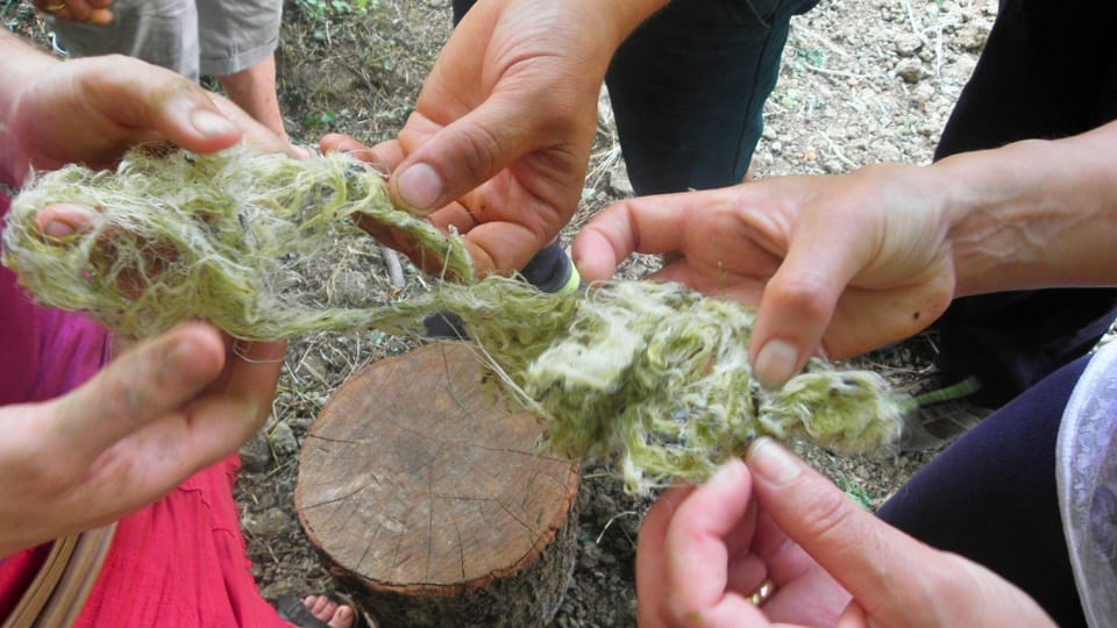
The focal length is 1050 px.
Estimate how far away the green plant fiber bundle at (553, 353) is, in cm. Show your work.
Opposite edges: (28, 176), (890, 445)
Real size ≈ 29.9 cm
Apparent size = √((890 - 28)² + (445 - 176)²) = 903 px
Depth = focal length × real size / apparent size = 1050 × 29.9 / 903 = 34.8 cm
